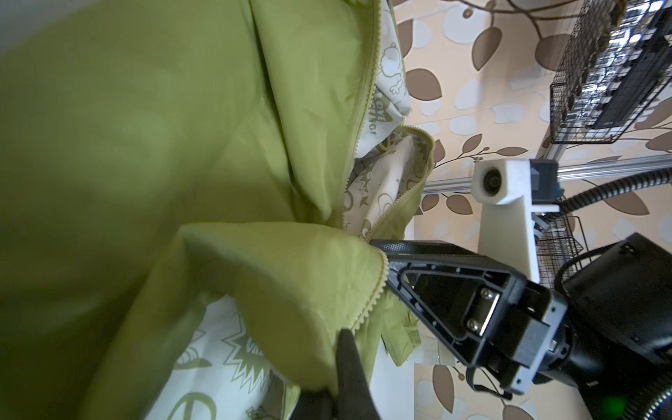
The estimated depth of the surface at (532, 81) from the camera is 529 mm.
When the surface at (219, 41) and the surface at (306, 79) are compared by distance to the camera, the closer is the surface at (219, 41).
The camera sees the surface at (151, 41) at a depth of 107 mm.
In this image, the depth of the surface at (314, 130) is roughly 186 mm.
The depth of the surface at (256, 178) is 163 mm.
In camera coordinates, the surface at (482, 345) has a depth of 158 mm.
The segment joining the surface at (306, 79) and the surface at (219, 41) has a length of 58 mm.
